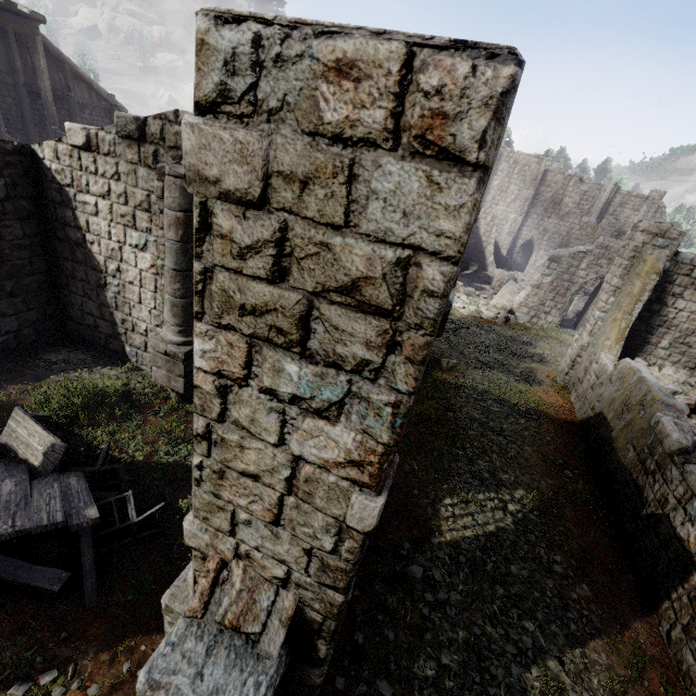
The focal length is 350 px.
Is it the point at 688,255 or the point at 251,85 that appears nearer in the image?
the point at 251,85

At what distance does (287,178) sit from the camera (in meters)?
1.50

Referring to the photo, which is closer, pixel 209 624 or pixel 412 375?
pixel 412 375

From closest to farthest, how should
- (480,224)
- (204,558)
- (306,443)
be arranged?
(306,443) < (204,558) < (480,224)

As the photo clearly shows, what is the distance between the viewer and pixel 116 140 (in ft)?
24.6

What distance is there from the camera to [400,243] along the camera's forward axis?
1442mm

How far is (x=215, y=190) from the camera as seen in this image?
1600 mm

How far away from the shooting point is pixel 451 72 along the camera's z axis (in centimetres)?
119

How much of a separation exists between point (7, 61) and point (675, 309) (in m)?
31.1

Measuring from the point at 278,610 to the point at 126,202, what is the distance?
888 centimetres

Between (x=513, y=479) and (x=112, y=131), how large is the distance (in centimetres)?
1271

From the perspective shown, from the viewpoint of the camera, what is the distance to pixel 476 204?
1.33 meters

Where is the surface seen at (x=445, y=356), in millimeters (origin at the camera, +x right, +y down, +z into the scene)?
(4558, 382, 16297)

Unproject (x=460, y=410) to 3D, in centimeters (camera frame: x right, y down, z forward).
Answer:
(389, 216, 1202)

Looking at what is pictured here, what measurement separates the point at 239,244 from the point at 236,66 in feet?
2.28

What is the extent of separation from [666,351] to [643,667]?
13.1m

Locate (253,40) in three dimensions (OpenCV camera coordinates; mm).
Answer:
(-365, -1192, 1351)

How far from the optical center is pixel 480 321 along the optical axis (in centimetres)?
2289

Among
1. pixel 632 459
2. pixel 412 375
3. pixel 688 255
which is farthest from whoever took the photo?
pixel 688 255

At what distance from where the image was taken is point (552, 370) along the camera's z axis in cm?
1762

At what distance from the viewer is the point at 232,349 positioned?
194 centimetres

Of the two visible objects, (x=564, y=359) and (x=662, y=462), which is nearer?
(x=662, y=462)

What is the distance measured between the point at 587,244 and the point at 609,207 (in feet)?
34.8
